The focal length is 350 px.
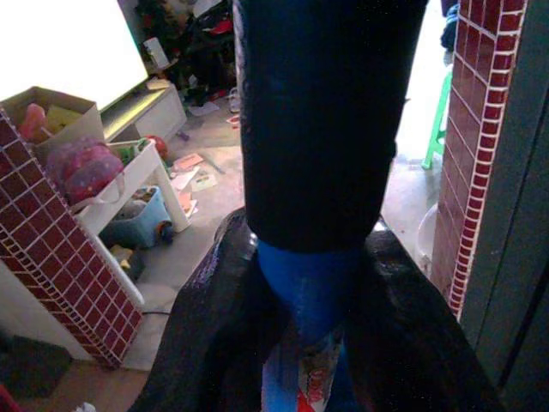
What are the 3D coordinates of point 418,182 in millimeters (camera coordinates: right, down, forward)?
(509, -77, 1237)

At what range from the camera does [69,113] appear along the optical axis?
1.14m

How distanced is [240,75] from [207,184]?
1491 millimetres

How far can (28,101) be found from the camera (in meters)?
1.12

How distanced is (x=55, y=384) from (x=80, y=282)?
32.4 centimetres

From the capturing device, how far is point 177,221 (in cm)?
130.0

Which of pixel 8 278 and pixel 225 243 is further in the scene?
pixel 8 278

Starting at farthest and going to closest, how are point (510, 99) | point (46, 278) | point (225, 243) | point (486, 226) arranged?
point (46, 278), point (486, 226), point (510, 99), point (225, 243)

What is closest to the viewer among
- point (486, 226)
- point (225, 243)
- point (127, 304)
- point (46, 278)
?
point (225, 243)

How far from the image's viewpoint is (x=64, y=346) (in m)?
0.95

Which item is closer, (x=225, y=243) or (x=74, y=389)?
(x=225, y=243)

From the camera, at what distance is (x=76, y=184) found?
948 mm

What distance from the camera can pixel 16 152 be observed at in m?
0.74

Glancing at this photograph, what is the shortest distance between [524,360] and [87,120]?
1.28 m

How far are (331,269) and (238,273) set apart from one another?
0.02 m

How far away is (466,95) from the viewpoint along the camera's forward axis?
453 mm

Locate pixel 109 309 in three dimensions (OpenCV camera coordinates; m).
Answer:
(-0.445, 0.282, 0.927)

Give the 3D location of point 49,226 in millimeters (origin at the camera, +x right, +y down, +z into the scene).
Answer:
(-518, 50, 792)

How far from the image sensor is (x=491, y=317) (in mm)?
577

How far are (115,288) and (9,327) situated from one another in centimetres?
32.6

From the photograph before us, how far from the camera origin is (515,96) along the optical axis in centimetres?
36.6

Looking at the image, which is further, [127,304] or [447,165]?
[127,304]

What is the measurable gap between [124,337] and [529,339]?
93.8cm
